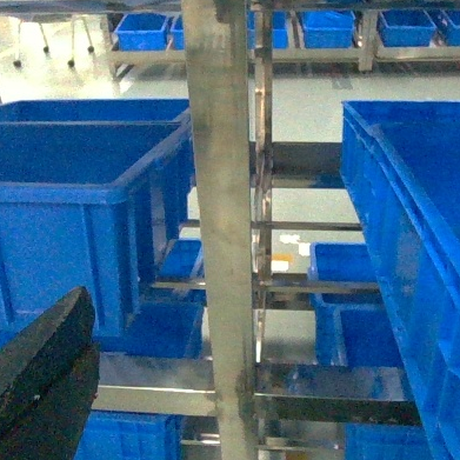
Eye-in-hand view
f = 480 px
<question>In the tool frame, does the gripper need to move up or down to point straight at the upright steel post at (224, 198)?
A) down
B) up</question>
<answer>A</answer>
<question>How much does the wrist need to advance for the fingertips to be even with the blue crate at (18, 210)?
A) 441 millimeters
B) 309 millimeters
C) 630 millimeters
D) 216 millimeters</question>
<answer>B</answer>
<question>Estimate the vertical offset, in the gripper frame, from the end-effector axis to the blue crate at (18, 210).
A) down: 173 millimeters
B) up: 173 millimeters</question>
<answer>A</answer>
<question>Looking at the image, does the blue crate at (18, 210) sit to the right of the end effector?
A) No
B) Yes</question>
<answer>A</answer>
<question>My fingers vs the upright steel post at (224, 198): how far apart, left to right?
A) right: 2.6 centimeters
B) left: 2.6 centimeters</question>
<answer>B</answer>
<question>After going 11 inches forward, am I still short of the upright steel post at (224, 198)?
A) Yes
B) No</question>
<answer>B</answer>
